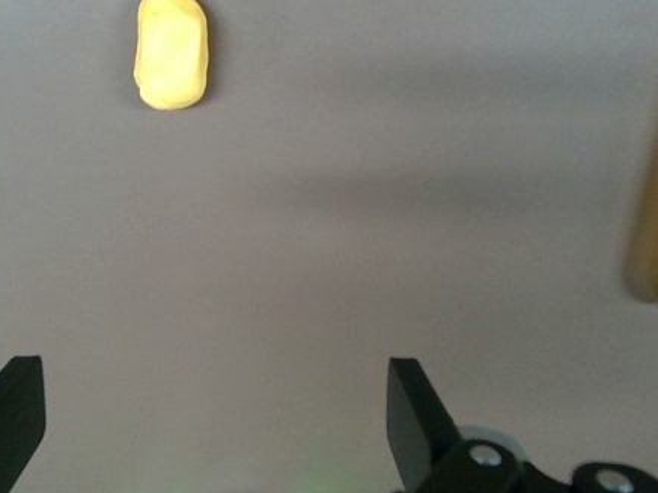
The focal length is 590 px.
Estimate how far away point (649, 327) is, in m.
0.529
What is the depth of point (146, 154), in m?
0.503
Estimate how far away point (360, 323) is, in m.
0.538
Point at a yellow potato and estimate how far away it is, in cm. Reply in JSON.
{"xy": [173, 26], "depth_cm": 43.0}
